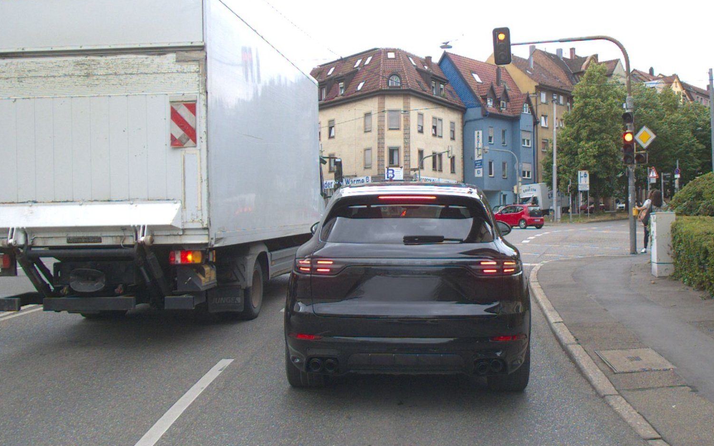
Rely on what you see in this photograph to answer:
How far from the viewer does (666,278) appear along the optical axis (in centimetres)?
1227

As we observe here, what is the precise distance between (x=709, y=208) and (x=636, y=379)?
33.0 ft

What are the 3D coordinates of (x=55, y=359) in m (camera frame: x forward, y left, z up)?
(7.49, 2.86, -1.23)

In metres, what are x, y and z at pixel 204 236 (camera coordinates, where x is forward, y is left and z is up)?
(7.34, 1.44, -0.12)

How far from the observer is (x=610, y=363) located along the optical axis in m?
6.84

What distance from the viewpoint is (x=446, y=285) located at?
557cm

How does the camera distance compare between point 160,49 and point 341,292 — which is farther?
point 160,49

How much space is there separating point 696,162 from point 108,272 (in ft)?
247

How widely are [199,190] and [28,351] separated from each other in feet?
7.24

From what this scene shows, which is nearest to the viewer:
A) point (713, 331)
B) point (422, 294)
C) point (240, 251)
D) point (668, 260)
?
point (422, 294)

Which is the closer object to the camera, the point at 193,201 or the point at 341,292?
the point at 341,292

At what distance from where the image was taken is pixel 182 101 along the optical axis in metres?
7.31

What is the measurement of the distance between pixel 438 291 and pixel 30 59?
4.65 metres

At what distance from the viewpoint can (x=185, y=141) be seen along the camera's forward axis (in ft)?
23.9

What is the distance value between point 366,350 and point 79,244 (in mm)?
3357

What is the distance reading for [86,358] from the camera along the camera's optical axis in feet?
24.4

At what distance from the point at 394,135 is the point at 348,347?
6402cm

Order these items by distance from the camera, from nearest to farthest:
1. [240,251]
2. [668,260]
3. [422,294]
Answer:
[422,294], [240,251], [668,260]

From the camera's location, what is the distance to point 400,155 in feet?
226

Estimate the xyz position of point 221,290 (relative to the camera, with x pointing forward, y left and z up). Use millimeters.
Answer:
(9010, 1566, -741)

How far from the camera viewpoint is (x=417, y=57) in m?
76.4

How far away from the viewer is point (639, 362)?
6.79 m
